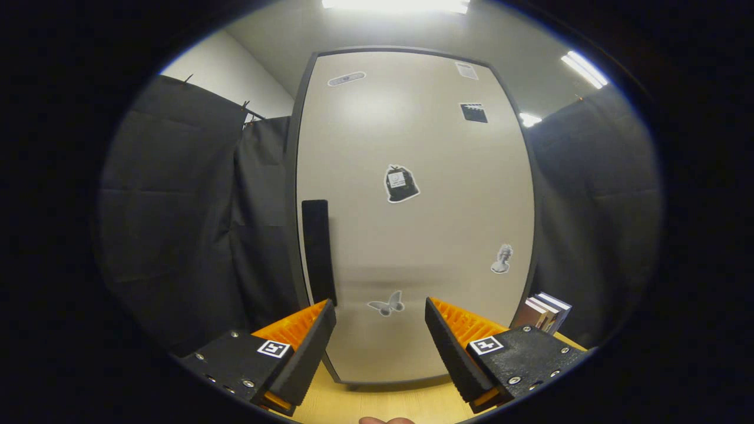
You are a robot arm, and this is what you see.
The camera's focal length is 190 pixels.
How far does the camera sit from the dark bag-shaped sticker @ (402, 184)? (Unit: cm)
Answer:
24.0cm.
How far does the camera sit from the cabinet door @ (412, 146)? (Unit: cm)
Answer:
23.7cm.
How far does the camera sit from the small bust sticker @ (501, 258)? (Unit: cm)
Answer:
24.7cm.
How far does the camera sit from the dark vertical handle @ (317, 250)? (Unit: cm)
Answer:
22.7cm.
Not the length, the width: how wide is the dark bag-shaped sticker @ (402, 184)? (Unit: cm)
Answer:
3.8cm.
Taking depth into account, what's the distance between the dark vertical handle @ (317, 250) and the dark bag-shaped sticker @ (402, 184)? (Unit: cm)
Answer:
14.3cm.
